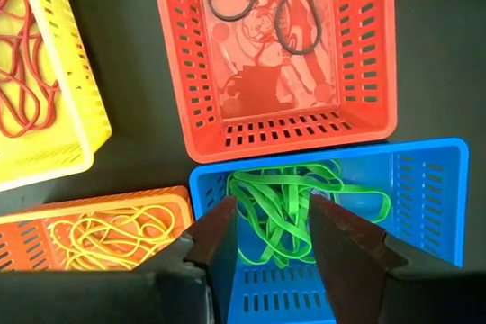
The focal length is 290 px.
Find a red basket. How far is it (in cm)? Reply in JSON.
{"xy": [271, 102], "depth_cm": 20.6}
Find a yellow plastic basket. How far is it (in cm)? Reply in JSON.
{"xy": [1, 163], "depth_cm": 21.6}
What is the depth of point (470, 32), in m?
0.195
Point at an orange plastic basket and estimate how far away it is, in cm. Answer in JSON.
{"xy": [4, 243], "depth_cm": 20.8}
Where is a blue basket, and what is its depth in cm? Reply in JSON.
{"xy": [417, 170], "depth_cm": 19.3}
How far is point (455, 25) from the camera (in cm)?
19.5
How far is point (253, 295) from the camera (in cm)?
21.1
